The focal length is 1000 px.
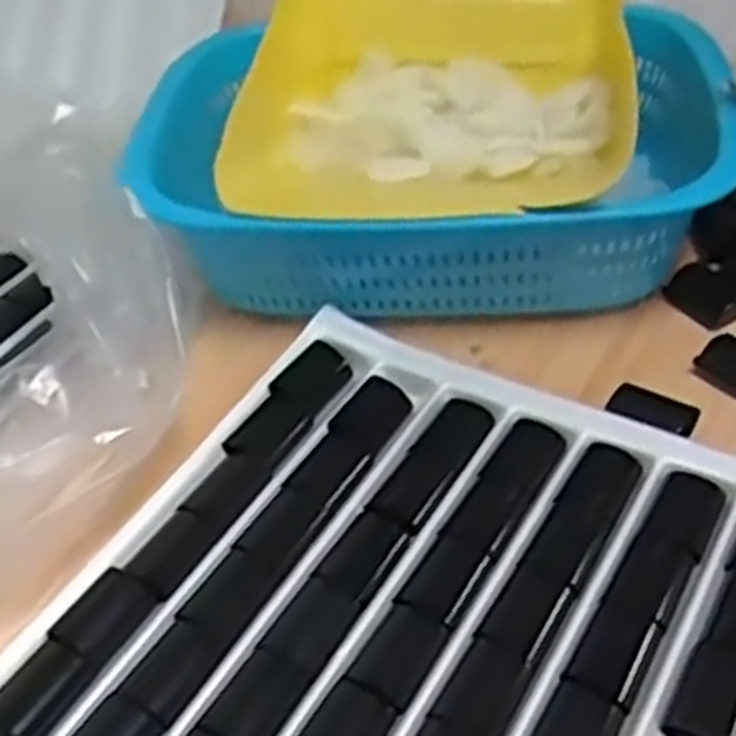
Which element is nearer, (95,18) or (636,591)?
(636,591)

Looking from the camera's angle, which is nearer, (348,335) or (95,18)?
(348,335)

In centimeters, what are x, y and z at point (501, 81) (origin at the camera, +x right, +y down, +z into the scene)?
(9.9, -21.1, 74.4)

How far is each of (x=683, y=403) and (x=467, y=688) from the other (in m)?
0.23

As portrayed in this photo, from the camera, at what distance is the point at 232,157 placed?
74.9 centimetres

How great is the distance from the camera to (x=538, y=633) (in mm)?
473

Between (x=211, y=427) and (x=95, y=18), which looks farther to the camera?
(x=95, y=18)

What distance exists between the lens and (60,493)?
1.755 ft

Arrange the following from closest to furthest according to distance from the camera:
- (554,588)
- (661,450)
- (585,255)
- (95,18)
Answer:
(554,588), (661,450), (585,255), (95,18)

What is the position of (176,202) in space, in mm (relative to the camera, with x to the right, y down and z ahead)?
(-117, -101, 618)

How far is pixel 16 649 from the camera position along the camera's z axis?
495 mm

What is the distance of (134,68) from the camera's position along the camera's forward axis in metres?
0.88

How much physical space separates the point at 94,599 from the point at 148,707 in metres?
0.07

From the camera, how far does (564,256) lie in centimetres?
60.6

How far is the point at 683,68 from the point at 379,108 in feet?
0.72

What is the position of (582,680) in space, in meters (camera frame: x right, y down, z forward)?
(0.097, 0.142, 0.450)

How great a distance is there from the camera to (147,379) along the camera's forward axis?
59.5 centimetres

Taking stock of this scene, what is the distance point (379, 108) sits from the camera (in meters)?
0.74

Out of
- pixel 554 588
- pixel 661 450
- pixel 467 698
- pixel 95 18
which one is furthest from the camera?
pixel 95 18

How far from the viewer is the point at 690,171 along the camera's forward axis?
0.70 meters

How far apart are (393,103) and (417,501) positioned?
0.34 meters

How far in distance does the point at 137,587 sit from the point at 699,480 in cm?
30.0

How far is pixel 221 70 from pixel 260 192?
0.291 feet
